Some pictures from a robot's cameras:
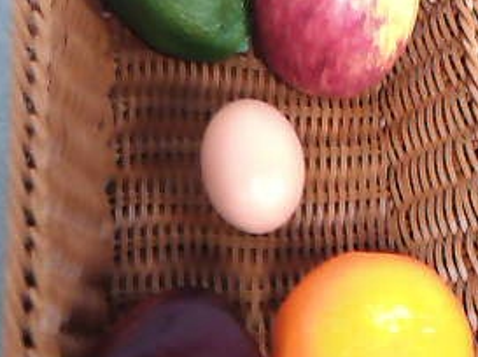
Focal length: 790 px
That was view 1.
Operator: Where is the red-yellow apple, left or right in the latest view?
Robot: right
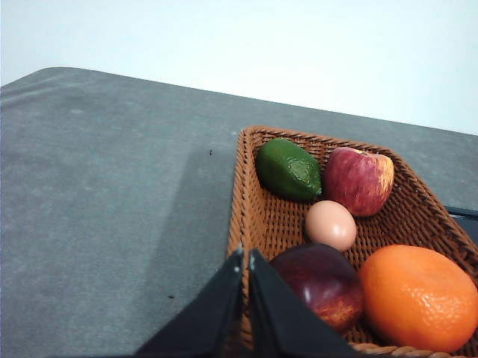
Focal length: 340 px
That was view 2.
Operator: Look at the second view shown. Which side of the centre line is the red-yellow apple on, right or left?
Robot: right
